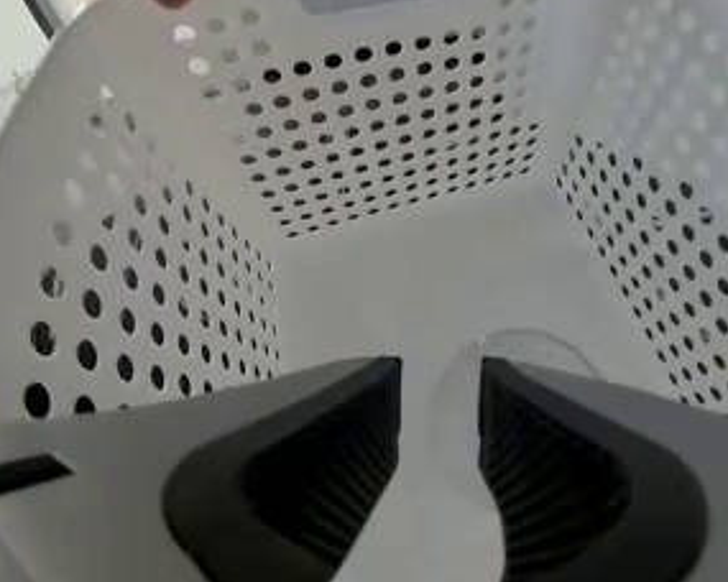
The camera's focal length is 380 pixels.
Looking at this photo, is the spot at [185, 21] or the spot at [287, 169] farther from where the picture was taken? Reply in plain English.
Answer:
Between the spot at [287, 169] and the spot at [185, 21], the one that lies farther from the camera is the spot at [287, 169].
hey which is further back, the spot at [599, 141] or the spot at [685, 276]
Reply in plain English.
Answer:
Checking the spot at [599, 141] against the spot at [685, 276], the farther from the camera turns out to be the spot at [599, 141].
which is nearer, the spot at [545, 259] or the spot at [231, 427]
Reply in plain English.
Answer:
Of the spot at [545, 259] and the spot at [231, 427], the lower depth value goes to the spot at [231, 427].
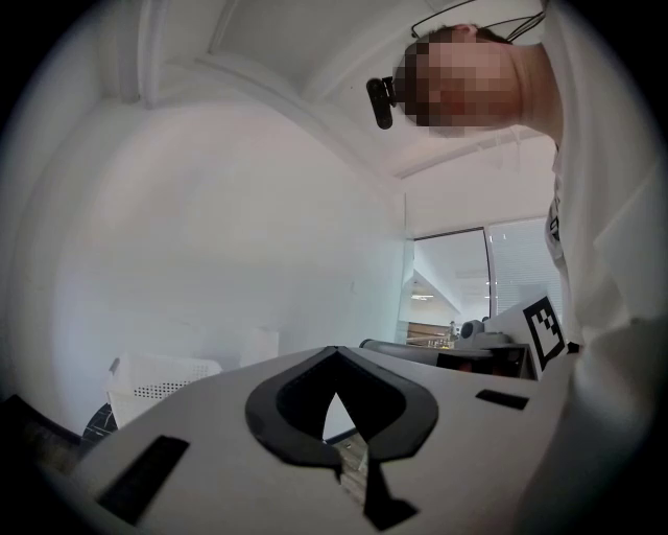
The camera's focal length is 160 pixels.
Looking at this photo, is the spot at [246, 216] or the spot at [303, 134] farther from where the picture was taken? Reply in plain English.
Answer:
Between the spot at [303, 134] and the spot at [246, 216], the one that lies farther from the camera is the spot at [303, 134].
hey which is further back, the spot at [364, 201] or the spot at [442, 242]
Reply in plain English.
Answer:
Checking the spot at [364, 201] against the spot at [442, 242], the farther from the camera turns out to be the spot at [442, 242].
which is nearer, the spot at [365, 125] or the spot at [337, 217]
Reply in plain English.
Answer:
Of the spot at [365, 125] and the spot at [337, 217], the lower depth value goes to the spot at [337, 217].
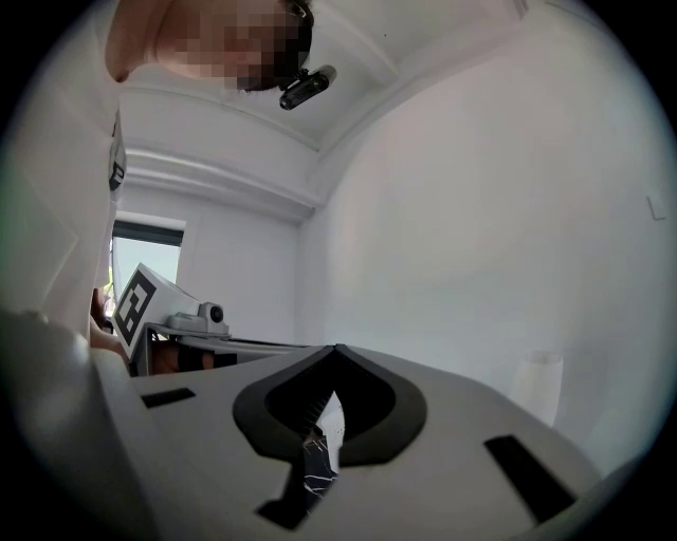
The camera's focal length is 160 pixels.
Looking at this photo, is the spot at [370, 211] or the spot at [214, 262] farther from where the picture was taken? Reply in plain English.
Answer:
Between the spot at [214, 262] and the spot at [370, 211], the one that lies farther from the camera is the spot at [214, 262].
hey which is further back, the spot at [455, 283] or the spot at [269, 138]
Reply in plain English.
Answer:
Checking the spot at [455, 283] against the spot at [269, 138], the farther from the camera turns out to be the spot at [269, 138].
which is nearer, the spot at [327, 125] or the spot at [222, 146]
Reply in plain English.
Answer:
Of the spot at [327, 125] and the spot at [222, 146], the lower depth value goes to the spot at [222, 146].
